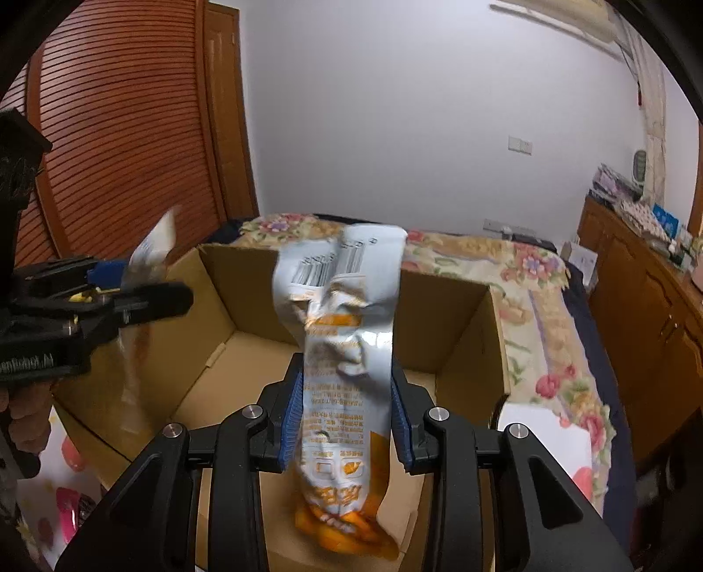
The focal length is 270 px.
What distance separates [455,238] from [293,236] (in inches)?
26.71

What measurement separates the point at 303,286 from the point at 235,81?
2.147 meters

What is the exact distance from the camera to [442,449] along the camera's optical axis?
6.1 cm

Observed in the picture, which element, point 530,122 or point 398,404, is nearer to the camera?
point 398,404

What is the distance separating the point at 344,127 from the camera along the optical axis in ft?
5.205

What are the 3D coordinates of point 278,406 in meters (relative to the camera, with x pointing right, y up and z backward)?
(-0.022, -0.038, -0.082)

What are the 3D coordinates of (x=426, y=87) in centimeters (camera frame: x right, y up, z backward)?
(50.5, 125.1, -125.9)

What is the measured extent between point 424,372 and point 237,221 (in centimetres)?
110.9

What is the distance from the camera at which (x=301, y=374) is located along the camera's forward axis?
10.3 cm

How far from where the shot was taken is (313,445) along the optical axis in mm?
91

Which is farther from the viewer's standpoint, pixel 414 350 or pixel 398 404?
pixel 414 350

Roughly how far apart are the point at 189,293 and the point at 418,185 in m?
1.819

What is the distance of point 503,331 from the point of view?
66.0 centimetres

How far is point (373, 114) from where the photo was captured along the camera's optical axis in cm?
147.6

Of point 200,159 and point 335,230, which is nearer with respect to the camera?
point 200,159

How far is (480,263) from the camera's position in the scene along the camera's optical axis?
924 mm

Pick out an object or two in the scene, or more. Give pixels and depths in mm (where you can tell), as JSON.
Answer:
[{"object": "slatted wooden door", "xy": [122, 133]}, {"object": "open cardboard box", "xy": [452, 324], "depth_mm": 231}]

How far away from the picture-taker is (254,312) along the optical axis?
12.02 inches
